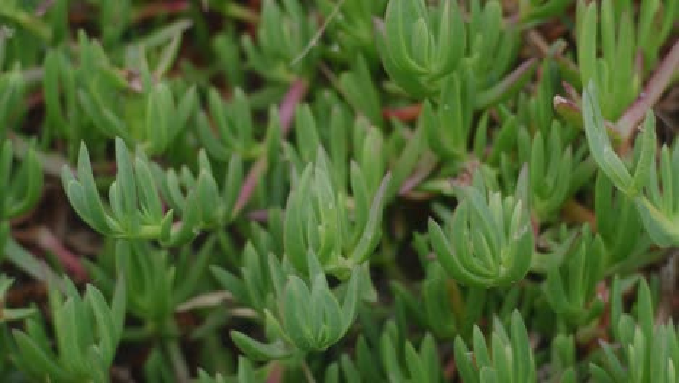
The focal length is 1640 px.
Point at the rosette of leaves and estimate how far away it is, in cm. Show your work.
Location: (147, 200)
Opposite edges: (66, 192), (228, 212)
Size in the image = sqrt((228 - 66)**2 + (212 - 192)**2) = 163 px
Real size ~ 7.9 cm
Distance = focal length * real size / size in the image = 1640 * 7.9 / 163 = 79.5 cm
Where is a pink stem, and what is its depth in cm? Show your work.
Location: (285, 126)
Opposite edges: (235, 213), (302, 80)
Size in the image = sqrt((302 - 235)**2 + (213 - 80)**2) = 149 px
Real size ~ 8.4 cm
Distance = focal length * real size / size in the image = 1640 * 8.4 / 149 = 92.5 cm
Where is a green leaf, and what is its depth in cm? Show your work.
Location: (260, 348)
Opposite edges: (231, 338), (289, 356)
Size in the image = sqrt((289 - 231)**2 + (356 - 338)**2) = 61 px
Real size ~ 2.9 cm
Distance = focal length * real size / size in the image = 1640 * 2.9 / 61 = 78.0 cm
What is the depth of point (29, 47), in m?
0.935
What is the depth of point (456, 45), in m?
0.786
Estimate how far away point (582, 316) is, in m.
0.817
